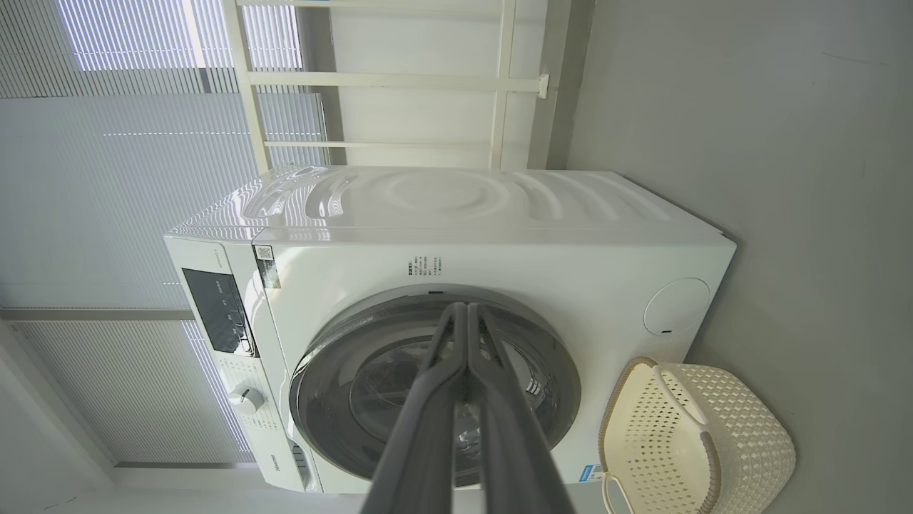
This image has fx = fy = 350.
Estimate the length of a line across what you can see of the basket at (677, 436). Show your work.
Actual size: about 28.7 cm
Endpoints: (600, 436), (789, 436)
Size in the image = 789 - 600 = 189 px
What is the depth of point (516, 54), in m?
1.062
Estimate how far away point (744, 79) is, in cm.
47.6
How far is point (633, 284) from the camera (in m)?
0.487
